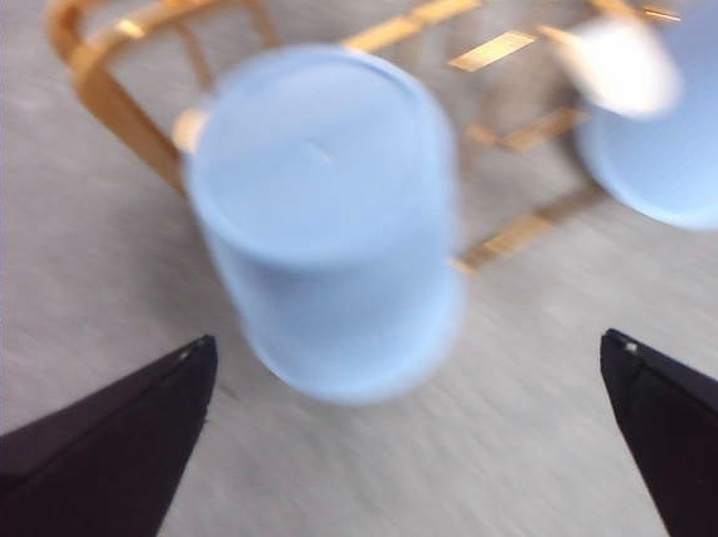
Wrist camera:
The distance from the fingertips to the pale blue ribbed cup at pixel column 320, row 165 is 48 millimetres.
